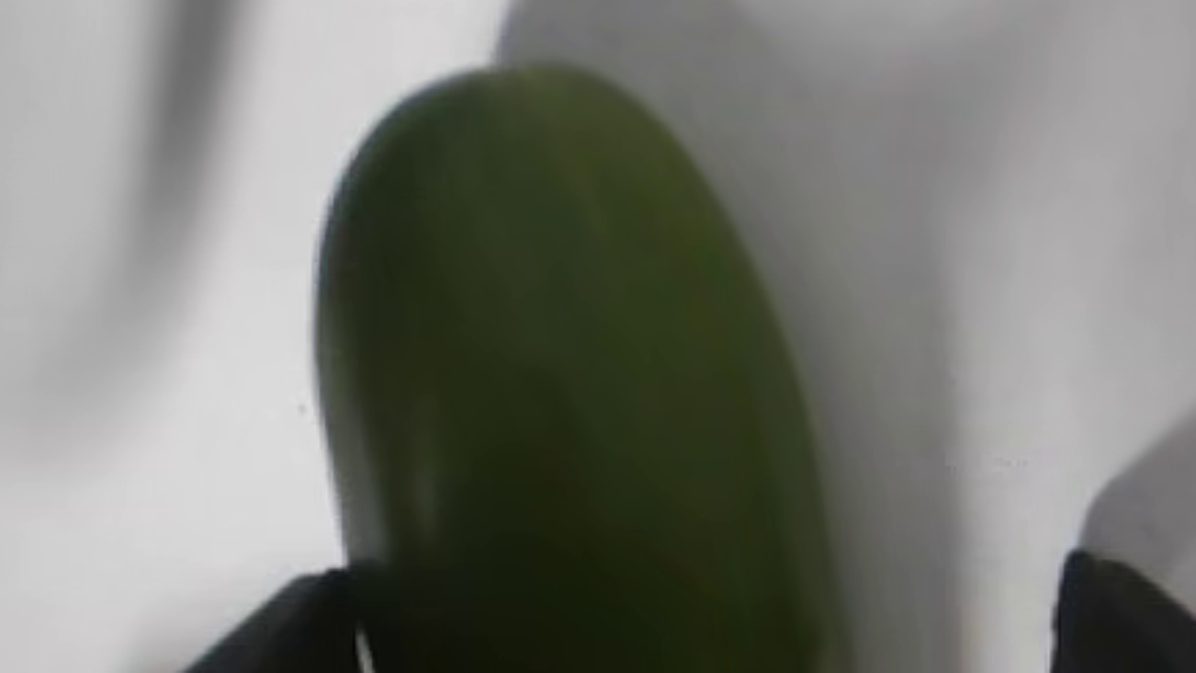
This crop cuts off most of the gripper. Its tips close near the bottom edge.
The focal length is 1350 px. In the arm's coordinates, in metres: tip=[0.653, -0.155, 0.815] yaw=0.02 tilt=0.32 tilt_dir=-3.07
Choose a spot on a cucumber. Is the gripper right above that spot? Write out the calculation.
Cucumber: pixel (563, 415)
Going straight down, the gripper lands at: (701, 664)
Gap right in the image ≈ -0.007 m
Gap up in the image ≈ 0.029 m
Image right, in the arm's axes = (cos(yaw), sin(yaw)) = (cos(0.02), sin(0.02)) = (1.000, 0.020)
Image up, in the arm's axes = (-sin(yaw), cos(yaw)) = (-0.020, 1.000)
Move = gap right × image right + gap up × image up = -0.007 × (1.000, 0.020) + 0.029 × (-0.020, 1.000) = (-0.008, 0.029) m
New position = tip + move = (0.653, -0.155) + (-0.008, 0.029) = (0.645, -0.126) m
Distance to move = √((-0.008)² + 0.029²) = 0.030 m
Lined up (within 0.02 m)? 0.030 ≥ 0.02, so no
